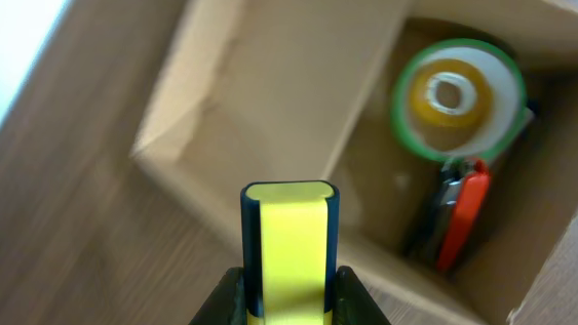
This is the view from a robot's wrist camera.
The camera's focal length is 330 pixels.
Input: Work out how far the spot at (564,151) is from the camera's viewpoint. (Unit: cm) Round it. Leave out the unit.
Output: 22
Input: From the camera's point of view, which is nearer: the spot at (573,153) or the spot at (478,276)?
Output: spot at (573,153)
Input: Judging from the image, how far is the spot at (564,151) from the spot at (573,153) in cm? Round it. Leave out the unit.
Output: 1
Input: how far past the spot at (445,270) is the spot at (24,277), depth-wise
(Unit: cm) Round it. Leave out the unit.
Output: 7
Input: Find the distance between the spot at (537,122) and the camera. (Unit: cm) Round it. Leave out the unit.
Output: 26
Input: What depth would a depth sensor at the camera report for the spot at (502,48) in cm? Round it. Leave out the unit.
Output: 25
